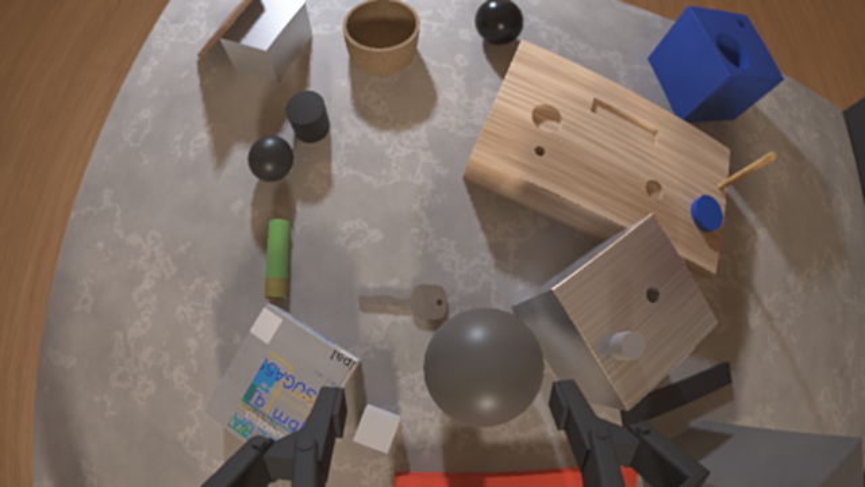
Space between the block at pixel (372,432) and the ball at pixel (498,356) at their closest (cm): 2.4
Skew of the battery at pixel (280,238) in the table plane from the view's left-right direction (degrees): 89
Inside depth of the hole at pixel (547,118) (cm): 0.6
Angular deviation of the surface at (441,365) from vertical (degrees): 38
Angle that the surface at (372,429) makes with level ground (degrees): 0
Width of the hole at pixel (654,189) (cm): 1.5
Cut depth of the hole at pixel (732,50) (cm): 1.6
